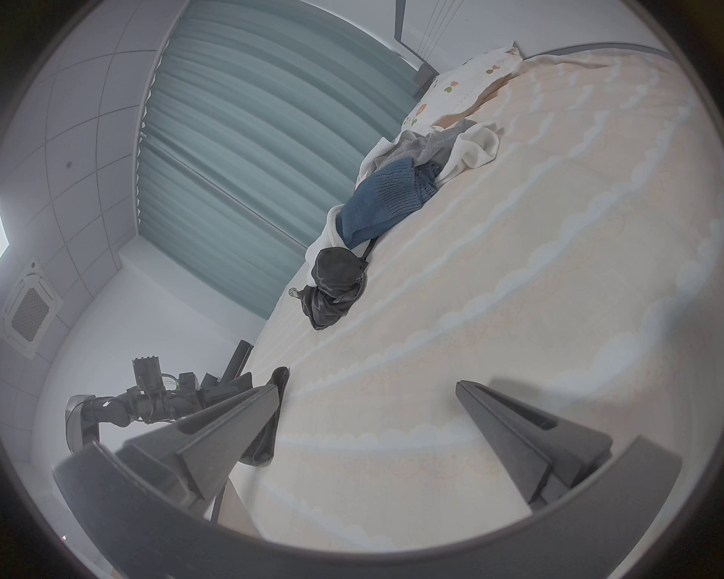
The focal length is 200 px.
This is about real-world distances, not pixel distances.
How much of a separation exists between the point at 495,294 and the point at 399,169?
9.58 inches

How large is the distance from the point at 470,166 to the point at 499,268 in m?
0.20

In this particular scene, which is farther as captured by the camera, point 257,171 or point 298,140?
point 257,171

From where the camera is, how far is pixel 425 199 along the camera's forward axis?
0.30 meters

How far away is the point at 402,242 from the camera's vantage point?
29.0 centimetres

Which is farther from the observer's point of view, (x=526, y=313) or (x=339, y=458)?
(x=339, y=458)

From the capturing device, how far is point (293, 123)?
111.6 centimetres

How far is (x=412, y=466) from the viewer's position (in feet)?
0.32

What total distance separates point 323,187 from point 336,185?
0.11 metres

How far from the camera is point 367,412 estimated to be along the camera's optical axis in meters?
0.16

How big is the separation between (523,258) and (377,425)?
0.17 metres

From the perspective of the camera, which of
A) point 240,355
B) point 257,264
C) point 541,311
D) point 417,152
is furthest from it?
point 240,355

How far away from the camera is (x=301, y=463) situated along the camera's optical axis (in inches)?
7.15

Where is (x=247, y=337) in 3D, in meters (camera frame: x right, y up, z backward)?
(-1.647, -0.682, -2.520)

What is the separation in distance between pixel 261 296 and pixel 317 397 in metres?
2.58

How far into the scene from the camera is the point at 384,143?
1.048ft

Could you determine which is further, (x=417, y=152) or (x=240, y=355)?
(x=240, y=355)

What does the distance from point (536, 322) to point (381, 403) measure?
5.20 inches

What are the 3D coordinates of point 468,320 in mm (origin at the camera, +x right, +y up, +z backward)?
(78, -22, -131)

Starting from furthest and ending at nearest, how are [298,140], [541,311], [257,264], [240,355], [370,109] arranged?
[240,355], [257,264], [298,140], [370,109], [541,311]

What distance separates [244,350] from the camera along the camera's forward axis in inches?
96.86

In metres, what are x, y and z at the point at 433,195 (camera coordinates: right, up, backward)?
(0.118, 0.156, -0.293)

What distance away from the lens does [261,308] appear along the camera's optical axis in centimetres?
266.9
